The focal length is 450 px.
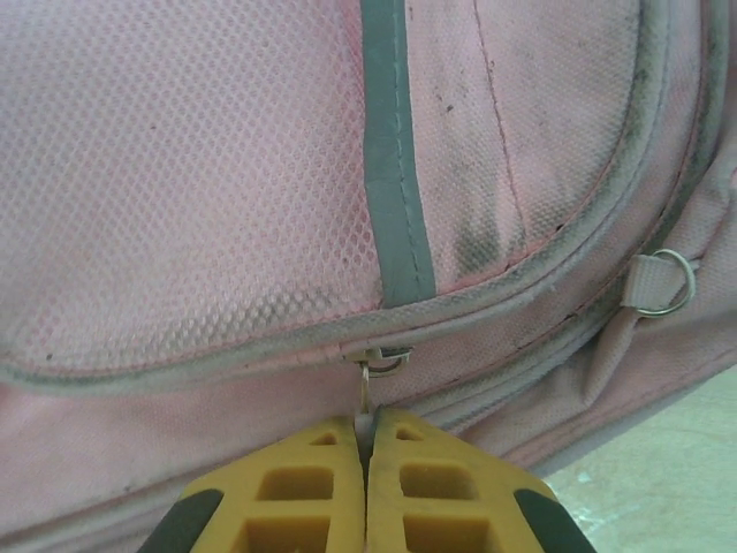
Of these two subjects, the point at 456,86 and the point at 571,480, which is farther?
the point at 571,480

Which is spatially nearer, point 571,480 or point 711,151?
point 711,151

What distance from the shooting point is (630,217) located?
9.6 cm

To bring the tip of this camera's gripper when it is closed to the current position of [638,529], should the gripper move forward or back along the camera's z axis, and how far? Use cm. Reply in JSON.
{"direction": "forward", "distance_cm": 3.9}

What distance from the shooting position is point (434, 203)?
85 millimetres

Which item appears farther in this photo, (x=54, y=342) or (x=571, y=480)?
(x=571, y=480)

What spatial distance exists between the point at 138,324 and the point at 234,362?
1.9 cm

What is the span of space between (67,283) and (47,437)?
37mm

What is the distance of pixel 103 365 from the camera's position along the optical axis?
80 mm

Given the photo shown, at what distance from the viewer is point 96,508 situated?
0.317 feet

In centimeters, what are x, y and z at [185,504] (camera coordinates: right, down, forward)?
(-2.4, 3.1, 6.0)

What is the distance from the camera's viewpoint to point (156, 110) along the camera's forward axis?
0.083m

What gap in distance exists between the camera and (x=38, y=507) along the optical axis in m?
0.097

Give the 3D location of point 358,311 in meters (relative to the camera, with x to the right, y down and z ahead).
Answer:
(-0.001, 0.007, 0.079)

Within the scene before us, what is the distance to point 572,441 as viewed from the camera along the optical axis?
0.110 meters

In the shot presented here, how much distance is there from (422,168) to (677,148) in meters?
0.059

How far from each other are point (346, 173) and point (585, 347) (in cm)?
6.8

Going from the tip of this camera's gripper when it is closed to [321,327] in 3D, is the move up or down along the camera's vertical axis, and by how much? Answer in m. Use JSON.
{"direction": "up", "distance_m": 0.025}

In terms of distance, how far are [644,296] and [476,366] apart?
0.127 feet

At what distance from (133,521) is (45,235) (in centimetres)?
6.3

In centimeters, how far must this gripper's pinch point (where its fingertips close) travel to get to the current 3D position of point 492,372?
3.0

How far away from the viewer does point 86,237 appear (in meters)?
0.083

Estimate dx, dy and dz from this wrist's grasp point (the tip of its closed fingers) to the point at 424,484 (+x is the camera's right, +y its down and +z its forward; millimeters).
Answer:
(9, 0, -21)

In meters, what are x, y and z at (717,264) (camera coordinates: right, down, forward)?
(0.075, -0.002, 0.095)

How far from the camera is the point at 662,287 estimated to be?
96mm
